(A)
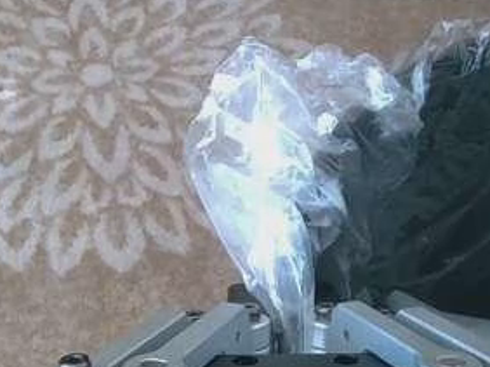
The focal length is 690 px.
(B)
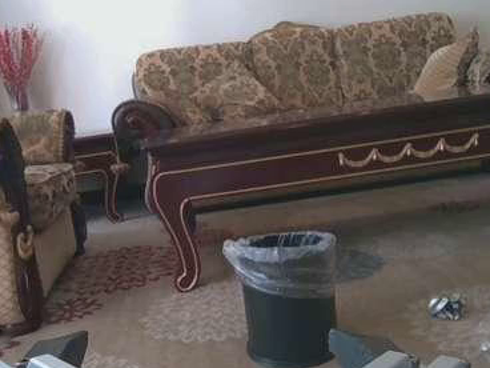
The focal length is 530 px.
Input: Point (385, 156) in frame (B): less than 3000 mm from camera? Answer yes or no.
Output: yes
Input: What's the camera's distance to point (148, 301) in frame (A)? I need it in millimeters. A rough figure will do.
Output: ~550 mm
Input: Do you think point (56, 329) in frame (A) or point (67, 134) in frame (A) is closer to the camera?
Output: point (56, 329) in frame (A)
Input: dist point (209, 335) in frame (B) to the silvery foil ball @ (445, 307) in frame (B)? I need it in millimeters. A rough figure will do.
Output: ~604 mm
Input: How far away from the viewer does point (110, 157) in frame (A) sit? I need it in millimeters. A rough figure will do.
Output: ~629 mm
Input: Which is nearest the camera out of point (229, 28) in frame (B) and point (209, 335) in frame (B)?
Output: point (209, 335) in frame (B)
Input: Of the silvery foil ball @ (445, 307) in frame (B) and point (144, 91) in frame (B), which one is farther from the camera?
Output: point (144, 91) in frame (B)
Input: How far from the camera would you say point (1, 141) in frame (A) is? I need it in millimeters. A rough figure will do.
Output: ~630 mm
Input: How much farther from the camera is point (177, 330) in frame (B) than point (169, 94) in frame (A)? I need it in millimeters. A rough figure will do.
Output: 773 mm
